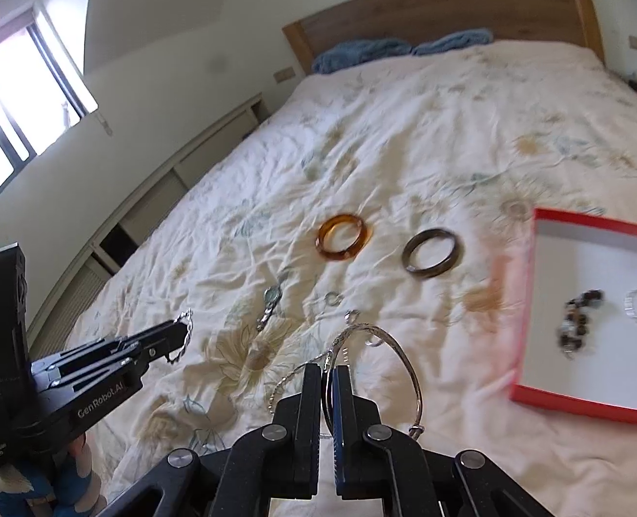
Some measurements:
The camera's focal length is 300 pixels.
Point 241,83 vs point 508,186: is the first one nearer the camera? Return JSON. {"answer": false}
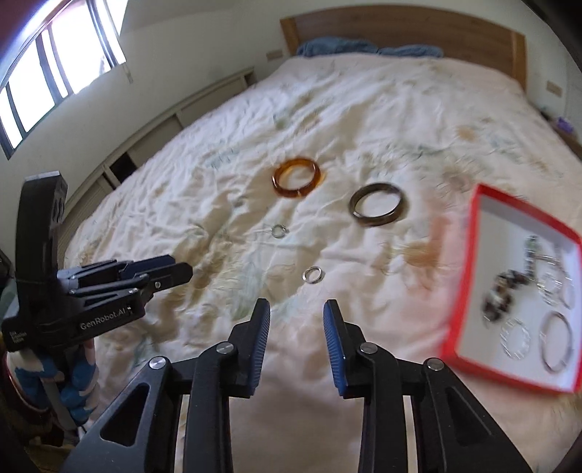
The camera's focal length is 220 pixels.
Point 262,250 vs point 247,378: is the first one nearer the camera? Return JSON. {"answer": false}
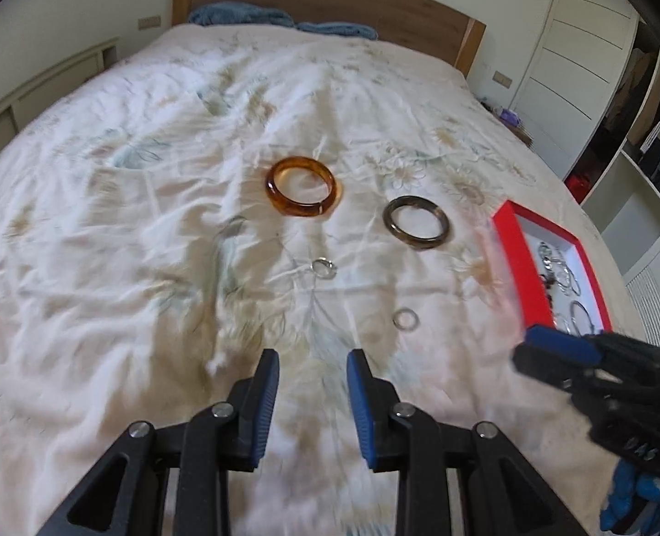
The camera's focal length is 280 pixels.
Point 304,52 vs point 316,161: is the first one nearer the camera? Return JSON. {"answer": false}
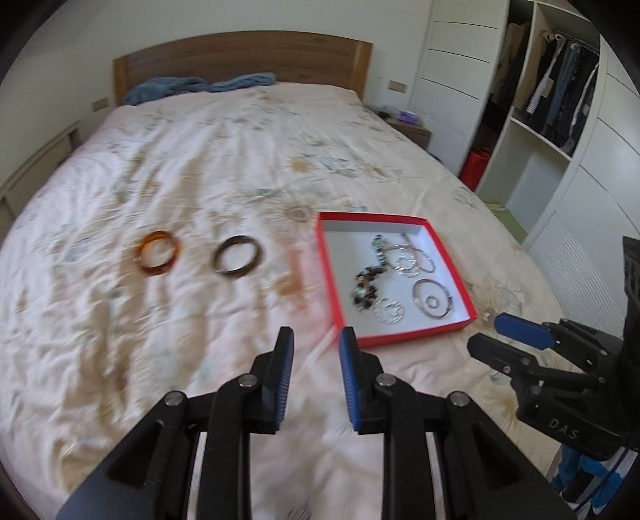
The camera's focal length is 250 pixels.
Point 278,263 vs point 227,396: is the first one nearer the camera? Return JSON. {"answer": false}
